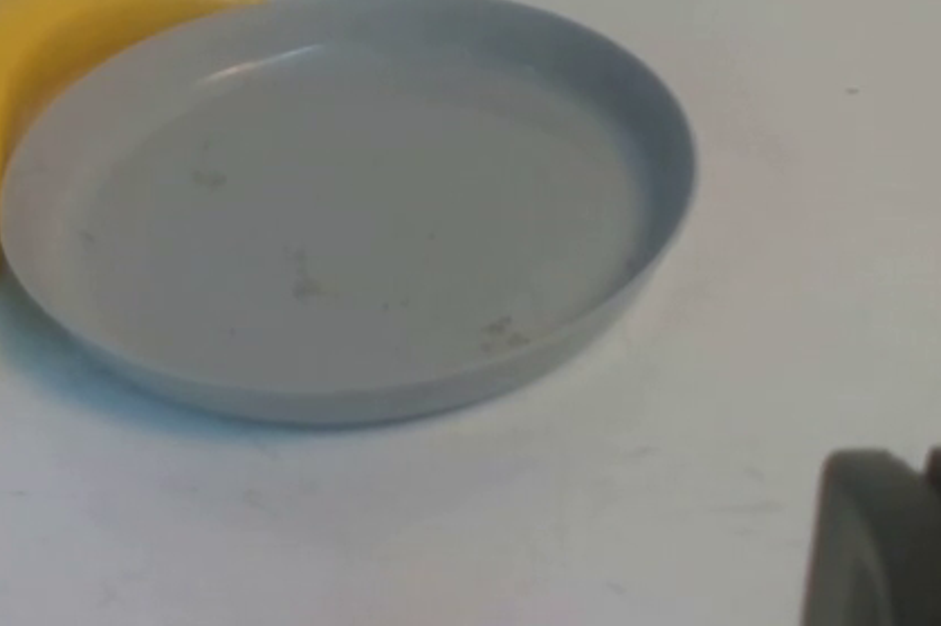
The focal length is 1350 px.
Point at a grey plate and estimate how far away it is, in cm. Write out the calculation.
Location: (344, 205)
Opposite edges: (1, 206), (686, 206)
Apparent size = 686 − 1 = 685 px
True size ≈ 17.8 cm
Depth = focal length × true size / apparent size = 1350 × 17.8 / 685 = 35.1 cm
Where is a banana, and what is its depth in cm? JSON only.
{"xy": [55, 16], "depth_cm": 40.5}
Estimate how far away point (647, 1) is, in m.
0.458
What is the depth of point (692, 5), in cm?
45.5
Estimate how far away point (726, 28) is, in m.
0.442
